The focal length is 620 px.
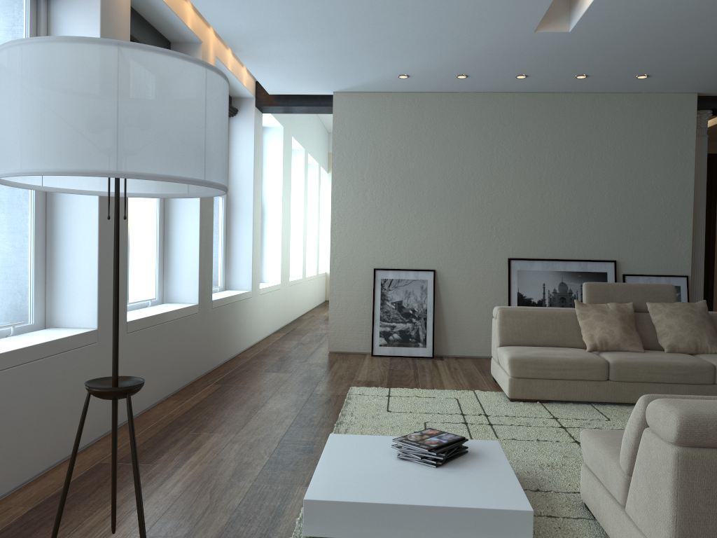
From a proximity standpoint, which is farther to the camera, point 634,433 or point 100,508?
point 100,508

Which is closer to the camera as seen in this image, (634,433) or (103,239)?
(634,433)

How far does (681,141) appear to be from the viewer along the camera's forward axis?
6.84 metres

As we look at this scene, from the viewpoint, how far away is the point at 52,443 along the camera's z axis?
326 cm

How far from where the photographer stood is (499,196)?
700 centimetres

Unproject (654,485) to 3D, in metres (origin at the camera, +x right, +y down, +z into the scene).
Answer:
(0.97, 0.71, 2.04)

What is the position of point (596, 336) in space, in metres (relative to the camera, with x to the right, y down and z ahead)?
(1.98, 0.56, 5.14)

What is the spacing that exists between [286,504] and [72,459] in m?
1.17

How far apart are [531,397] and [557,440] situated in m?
1.00

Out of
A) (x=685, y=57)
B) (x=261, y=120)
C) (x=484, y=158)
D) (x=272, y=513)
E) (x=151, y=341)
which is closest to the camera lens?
(x=272, y=513)

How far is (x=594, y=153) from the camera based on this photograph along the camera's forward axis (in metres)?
6.91

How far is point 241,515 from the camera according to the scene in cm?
274

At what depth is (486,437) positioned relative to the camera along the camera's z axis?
3.92 meters

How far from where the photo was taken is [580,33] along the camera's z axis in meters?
5.10

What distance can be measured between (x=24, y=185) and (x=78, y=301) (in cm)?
182

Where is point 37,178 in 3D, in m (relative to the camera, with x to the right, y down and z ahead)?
(-1.10, -0.31, 2.13)

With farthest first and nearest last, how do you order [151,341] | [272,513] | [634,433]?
[151,341]
[272,513]
[634,433]

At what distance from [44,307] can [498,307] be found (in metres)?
3.71

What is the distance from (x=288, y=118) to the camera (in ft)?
31.5

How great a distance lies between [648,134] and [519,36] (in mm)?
2536

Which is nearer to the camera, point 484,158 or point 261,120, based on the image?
point 484,158

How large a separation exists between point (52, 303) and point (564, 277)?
5.22 meters

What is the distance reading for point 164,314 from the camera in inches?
188
